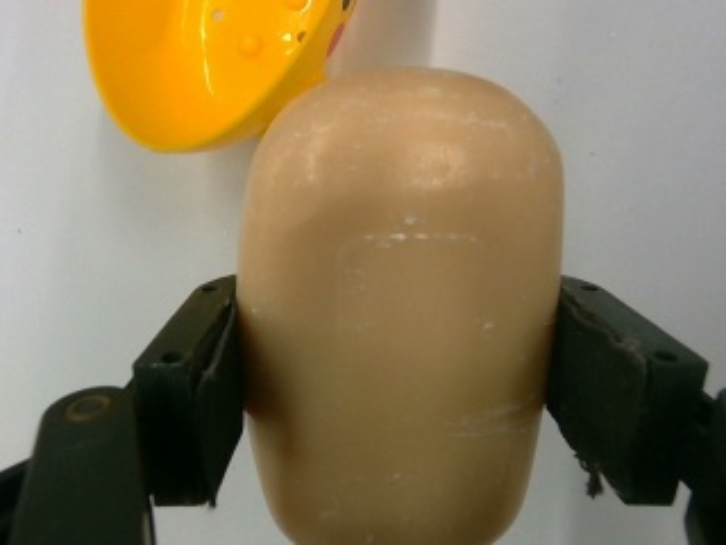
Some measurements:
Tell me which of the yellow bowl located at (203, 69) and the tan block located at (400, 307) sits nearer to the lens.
tan block

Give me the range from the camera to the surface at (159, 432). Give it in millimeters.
70

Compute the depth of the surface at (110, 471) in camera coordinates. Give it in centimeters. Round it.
6

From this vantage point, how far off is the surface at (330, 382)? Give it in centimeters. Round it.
8

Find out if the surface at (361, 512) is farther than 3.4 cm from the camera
yes

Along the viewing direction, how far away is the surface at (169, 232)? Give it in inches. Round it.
8

